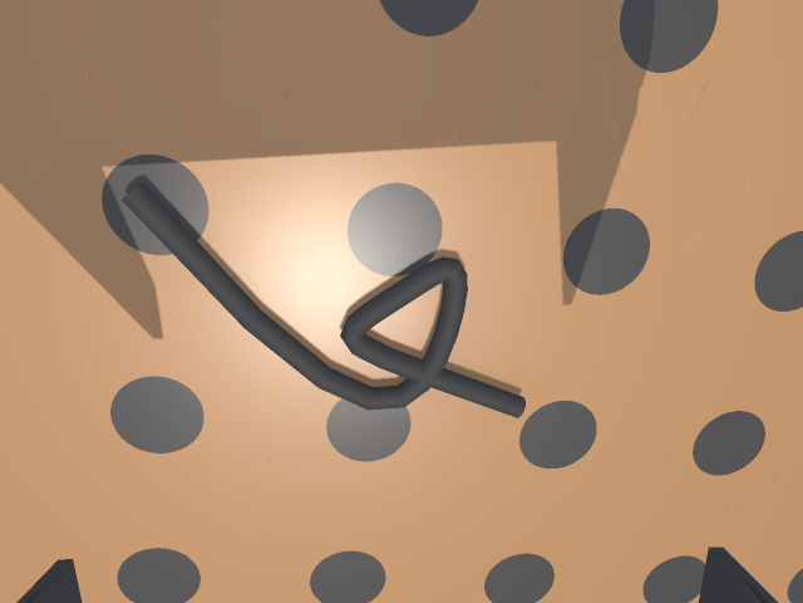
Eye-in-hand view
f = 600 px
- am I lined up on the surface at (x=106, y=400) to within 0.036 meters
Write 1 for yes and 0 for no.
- 0
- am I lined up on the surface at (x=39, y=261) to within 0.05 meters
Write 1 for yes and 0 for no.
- 0
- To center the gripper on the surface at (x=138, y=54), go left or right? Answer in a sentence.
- To center on the surface at (x=138, y=54), the arm must translate left.
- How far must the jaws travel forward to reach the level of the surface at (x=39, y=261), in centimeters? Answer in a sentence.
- Only counting the approach direction, the surface at (x=39, y=261) is forward of the fingertip plane by 6 centimeters.
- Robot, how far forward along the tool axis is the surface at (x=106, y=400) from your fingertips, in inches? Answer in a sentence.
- Ignoring sideways offset, the surface at (x=106, y=400) is ahead of the fingertips along the gripper's pointing direction by 3 inches.
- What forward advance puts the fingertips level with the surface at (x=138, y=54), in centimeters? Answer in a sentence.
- The axial distance from the jaws to the surface at (x=138, y=54) is 6 centimeters.
